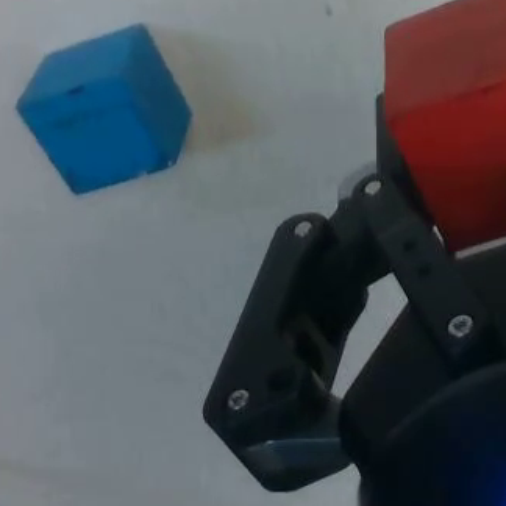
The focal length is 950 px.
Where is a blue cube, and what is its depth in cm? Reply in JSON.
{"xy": [103, 110], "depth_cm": 40.1}
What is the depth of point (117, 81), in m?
0.394
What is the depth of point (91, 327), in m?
0.541
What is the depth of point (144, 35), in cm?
43.0
